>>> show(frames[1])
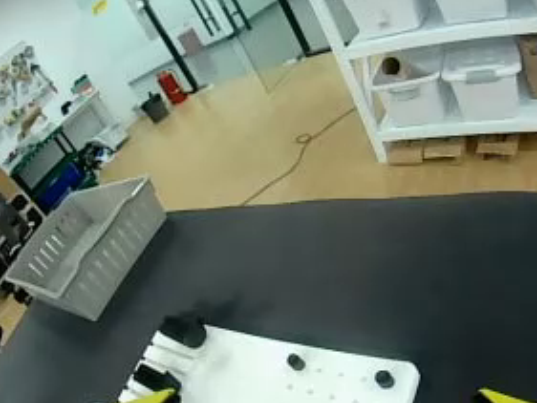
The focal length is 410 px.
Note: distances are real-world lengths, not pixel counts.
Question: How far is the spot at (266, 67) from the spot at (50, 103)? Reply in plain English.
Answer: Straight line: 8.2 ft.

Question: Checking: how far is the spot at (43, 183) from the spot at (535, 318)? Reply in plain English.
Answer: It's about 14.1 ft.

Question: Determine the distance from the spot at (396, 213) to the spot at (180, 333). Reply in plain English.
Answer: They're about 0.8 ft apart.

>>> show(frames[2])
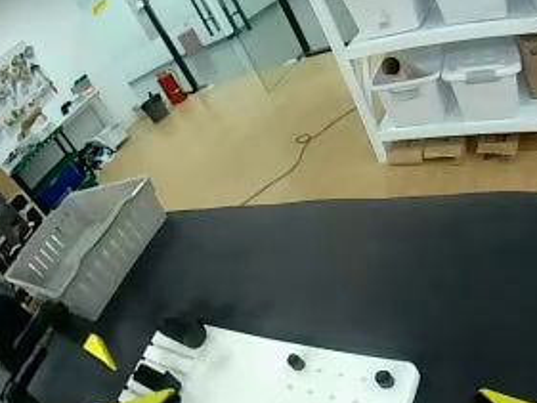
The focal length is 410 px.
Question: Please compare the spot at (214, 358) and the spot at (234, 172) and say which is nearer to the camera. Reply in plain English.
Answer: The spot at (214, 358) is closer to the camera.

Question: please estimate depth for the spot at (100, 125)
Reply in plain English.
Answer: I'd estimate 15.1 ft.

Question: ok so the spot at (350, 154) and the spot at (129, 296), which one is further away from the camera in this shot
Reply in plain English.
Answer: The spot at (350, 154).

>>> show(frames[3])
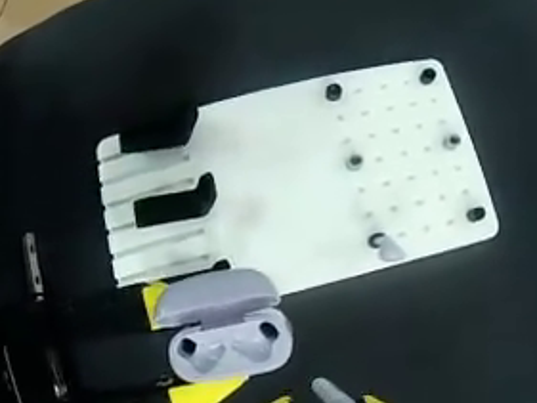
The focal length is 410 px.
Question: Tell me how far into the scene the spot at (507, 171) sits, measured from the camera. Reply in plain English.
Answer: It's roughly 0.9 ft from the lens.

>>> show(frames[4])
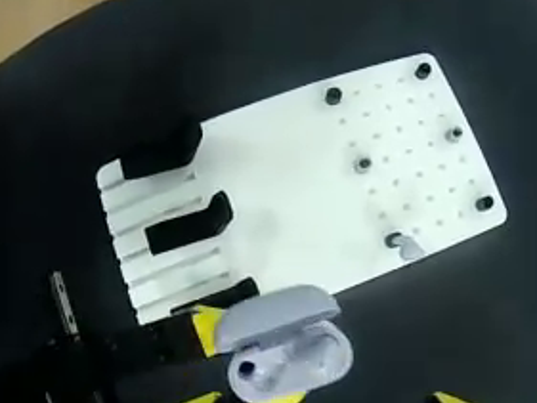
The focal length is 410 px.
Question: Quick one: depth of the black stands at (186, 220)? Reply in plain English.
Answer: Depth: 0.9 ft.

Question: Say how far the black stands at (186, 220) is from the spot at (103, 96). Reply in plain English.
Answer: It's about 0.5 ft.

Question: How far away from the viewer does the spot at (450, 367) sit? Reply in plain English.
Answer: Depth: 0.9 ft.

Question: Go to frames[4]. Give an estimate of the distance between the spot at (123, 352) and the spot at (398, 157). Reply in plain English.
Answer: Estimated: 0.8 ft.

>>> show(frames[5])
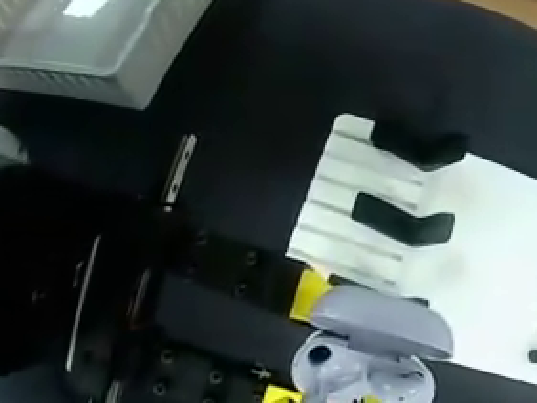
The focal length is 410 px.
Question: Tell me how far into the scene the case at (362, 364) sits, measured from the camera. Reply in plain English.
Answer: Maybe 0.4 ft.

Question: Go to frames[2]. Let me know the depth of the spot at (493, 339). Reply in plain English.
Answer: The depth is 0.8 ft.

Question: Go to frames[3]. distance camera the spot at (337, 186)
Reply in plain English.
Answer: That's 1.0 ft.

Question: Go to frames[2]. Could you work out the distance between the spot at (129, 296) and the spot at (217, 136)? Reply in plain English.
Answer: They're about 8.8 ft apart.

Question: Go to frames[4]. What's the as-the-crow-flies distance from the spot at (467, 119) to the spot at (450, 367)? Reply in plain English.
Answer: That's roughly 0.7 ft.

